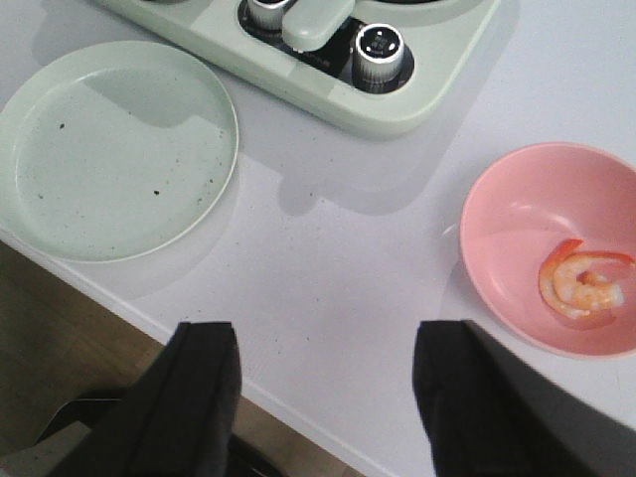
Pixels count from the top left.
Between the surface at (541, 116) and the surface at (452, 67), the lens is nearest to the surface at (452, 67).
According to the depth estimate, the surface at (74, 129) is 38.9 cm from the camera.
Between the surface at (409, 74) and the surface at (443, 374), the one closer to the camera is the surface at (443, 374).
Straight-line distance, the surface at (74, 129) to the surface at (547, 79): 38.5 cm.
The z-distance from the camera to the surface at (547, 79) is 40.8 cm.
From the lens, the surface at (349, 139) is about 38.8 cm away.
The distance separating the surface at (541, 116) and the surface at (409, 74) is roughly 13.1 cm.
